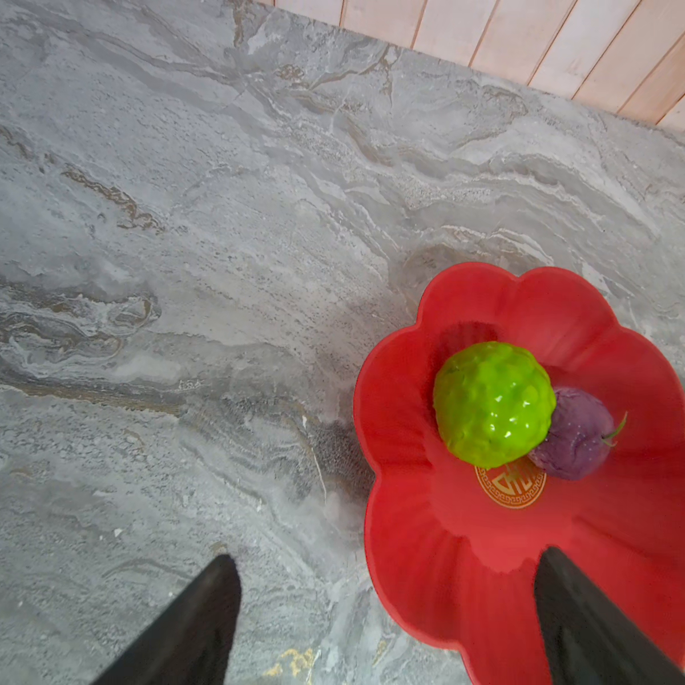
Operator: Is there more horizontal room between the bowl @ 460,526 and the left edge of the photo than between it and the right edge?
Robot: Yes
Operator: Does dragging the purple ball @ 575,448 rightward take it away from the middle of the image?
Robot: Yes
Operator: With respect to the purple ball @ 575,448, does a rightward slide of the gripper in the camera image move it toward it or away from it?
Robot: Toward it
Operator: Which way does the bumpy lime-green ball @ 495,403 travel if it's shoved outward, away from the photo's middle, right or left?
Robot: Right
